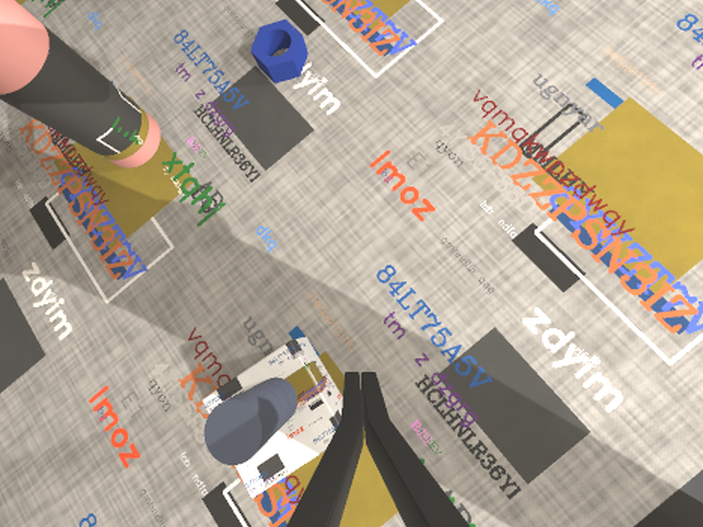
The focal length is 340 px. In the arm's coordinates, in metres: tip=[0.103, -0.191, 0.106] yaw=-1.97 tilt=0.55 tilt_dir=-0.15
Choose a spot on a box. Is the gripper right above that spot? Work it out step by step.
Box: pixel (304, 420)
Where the gripper would land: (372, 355)
Offset right in the picture ≈ -0.038 m
Offset up in the picture ≈ -0.032 m
Picture right, in the arm's axes = (cos(yaw), sin(yaw)) = (cos(-1.97), sin(-1.97)) = (-0.389, -0.921)
Picture up, in the arm's axes = (-sin(yaw), cos(yaw)) = (0.921, -0.389)
Move = offset right × picture right + offset up × picture up = -0.038 × (-0.389, -0.921) + (-0.032) × (0.921, -0.389) = (-0.015, 0.047) m
Target = tip + move = (0.103, -0.191) + (-0.015, 0.047) = (0.088, -0.144) m
Distance to move = √((-0.015)² + 0.047²) = 0.049 m
Lined up (within 0.02 m)? 0.049 ≥ 0.02, so no
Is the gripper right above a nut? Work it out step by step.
Nut: pixel (276, 42)
Where the gripper would land: (372, 355)
Offset right in the picture ≈ -0.074 m
Offset up in the picture ≈ 0.258 m
Picture right, in the arm's axes = (cos(yaw), sin(yaw)) = (cos(-1.97), sin(-1.97)) = (-0.389, -0.921)
Picture up, in the arm's axes = (-sin(yaw), cos(yaw)) = (0.921, -0.389)
Move = offset right × picture right + offset up × picture up = -0.074 × (-0.389, -0.921) + 0.258 × (0.921, -0.389) = (0.266, -0.032) m
Target = tip + move = (0.103, -0.191) + (0.266, -0.032) = (0.369, -0.223) m
Distance to move = √(0.266² + (-0.032)²) = 0.268 m
Lined up (within 0.02 m)? 0.268 ≥ 0.02, so no
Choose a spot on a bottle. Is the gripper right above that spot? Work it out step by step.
Bottle: pixel (44, 76)
Where the gripper would land: (372, 355)
Offset right in the picture ≈ -0.186 m
Offset up in the picture ≈ 0.170 m
Picture right, in the arm's axes = (cos(yaw), sin(yaw)) = (cos(-1.97), sin(-1.97)) = (-0.389, -0.921)
Picture up, in the arm's axes = (-sin(yaw), cos(yaw)) = (0.921, -0.389)
Move = offset right × picture right + offset up × picture up = -0.186 × (-0.389, -0.921) + 0.170 × (0.921, -0.389) = (0.229, 0.105) m
Target = tip + move = (0.103, -0.191) + (0.229, 0.105) = (0.332, -0.086) m
Distance to move = √(0.229² + 0.105²) = 0.252 m
Lined up (within 0.02 m)? 0.252 ≥ 0.02, so no
